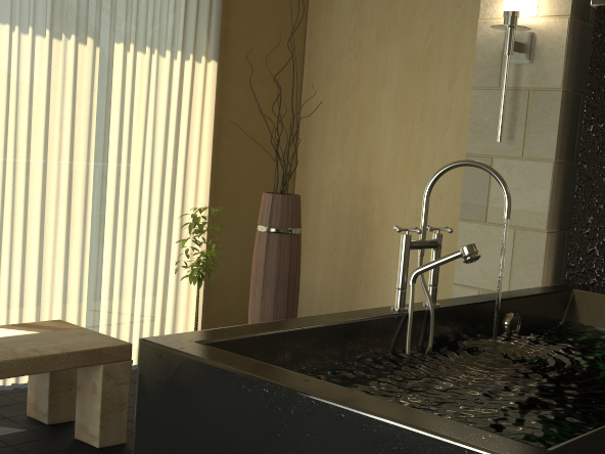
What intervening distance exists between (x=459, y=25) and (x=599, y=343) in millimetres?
2183

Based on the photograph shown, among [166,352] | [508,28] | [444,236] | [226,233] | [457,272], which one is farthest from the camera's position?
[226,233]

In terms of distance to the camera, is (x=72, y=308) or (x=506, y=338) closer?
(x=506, y=338)

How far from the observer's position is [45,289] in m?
4.24

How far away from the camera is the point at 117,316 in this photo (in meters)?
4.59

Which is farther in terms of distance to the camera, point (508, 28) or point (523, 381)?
point (508, 28)

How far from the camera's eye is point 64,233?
14.2ft

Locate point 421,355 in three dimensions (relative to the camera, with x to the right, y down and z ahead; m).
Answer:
(0.34, 0.37, 2.61)

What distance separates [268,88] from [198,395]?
348 cm

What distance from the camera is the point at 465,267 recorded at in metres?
4.26

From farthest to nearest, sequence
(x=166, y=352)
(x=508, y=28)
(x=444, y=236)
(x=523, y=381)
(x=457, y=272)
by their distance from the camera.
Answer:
(x=444, y=236), (x=457, y=272), (x=508, y=28), (x=523, y=381), (x=166, y=352)

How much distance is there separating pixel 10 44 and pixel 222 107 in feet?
4.24

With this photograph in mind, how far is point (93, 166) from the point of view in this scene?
436 centimetres

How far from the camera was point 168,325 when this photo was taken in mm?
4810

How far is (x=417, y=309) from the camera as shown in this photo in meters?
2.72

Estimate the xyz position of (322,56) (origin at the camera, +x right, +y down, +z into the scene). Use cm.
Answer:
(12, -99, 529)

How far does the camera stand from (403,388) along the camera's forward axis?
7.35ft

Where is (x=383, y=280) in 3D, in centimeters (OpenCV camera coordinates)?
(45, 30, 501)

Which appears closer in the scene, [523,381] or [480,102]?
[523,381]

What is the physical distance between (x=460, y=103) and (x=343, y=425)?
128 inches

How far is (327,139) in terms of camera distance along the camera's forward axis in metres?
5.27

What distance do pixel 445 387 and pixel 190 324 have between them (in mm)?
2831

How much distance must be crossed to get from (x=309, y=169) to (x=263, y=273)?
1210 mm
